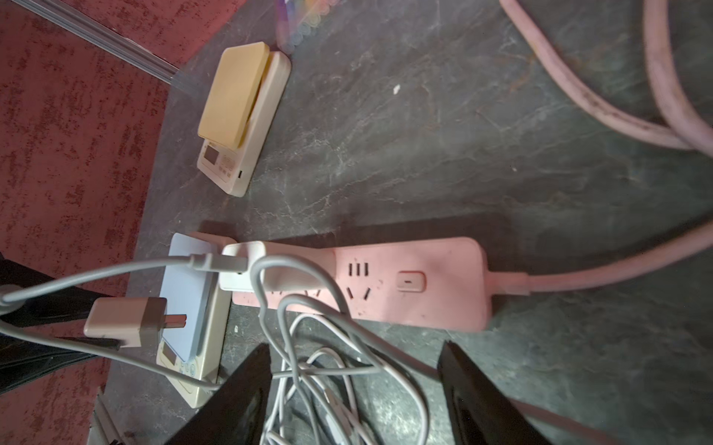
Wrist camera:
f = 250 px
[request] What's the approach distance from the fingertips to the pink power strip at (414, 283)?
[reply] 48 mm from the fingertips.
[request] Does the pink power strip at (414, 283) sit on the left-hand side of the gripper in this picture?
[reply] no
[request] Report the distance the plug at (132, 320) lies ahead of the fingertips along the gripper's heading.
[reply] Still 72 mm.
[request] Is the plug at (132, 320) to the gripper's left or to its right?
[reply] From what I can see, left.
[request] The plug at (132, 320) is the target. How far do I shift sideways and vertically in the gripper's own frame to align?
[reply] Move the gripper 167 mm left and 61 mm down.
